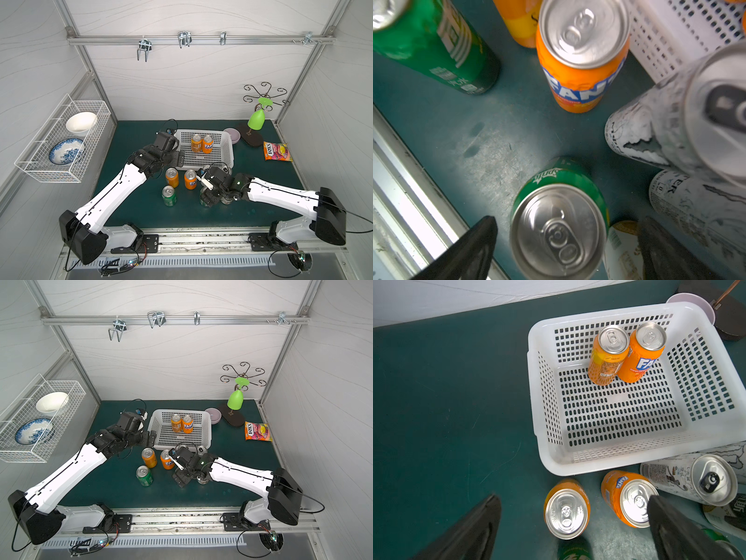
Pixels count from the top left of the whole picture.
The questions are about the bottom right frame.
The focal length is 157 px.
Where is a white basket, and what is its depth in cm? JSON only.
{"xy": [730, 435], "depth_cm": 23.8}
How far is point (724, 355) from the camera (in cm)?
26.8
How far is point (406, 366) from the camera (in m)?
0.38
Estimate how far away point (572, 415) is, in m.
0.35
